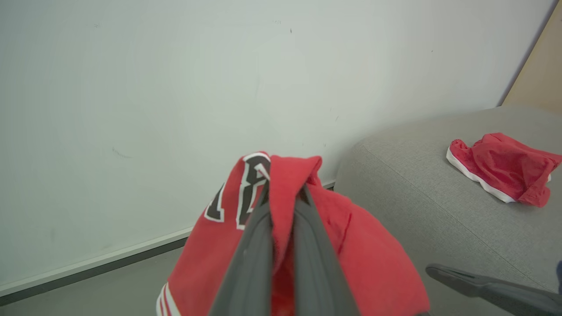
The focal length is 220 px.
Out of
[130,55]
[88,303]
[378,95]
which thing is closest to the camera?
[130,55]

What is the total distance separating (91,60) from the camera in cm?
35.4

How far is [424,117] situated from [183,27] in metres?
0.984

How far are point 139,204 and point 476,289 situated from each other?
25.02 inches

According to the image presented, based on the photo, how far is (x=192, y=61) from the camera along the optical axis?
16.89 inches

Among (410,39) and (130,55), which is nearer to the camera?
(130,55)

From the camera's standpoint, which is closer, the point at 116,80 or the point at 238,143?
the point at 116,80

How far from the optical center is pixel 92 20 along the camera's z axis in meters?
0.329

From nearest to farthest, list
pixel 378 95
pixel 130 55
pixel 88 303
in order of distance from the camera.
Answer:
pixel 130 55 < pixel 88 303 < pixel 378 95

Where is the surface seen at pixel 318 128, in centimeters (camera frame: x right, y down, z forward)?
(11.9, -12.5, 68.3)

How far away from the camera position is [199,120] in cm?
49.9

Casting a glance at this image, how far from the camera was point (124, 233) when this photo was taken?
1.832 feet

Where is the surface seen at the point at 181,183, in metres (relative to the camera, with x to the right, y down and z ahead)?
(-0.261, 0.041, 0.562)

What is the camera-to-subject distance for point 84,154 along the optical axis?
1.384ft

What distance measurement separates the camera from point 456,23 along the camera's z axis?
0.716 m

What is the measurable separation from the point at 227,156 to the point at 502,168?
2.082 feet

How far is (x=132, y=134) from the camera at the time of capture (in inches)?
17.59

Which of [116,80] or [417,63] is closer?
[116,80]

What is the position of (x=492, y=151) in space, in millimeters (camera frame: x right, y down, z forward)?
(456, -35, 439)

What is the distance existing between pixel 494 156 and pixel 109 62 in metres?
0.784

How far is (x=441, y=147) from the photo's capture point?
562mm

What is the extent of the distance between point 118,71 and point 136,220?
372 millimetres

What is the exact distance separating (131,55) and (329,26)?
0.443 metres
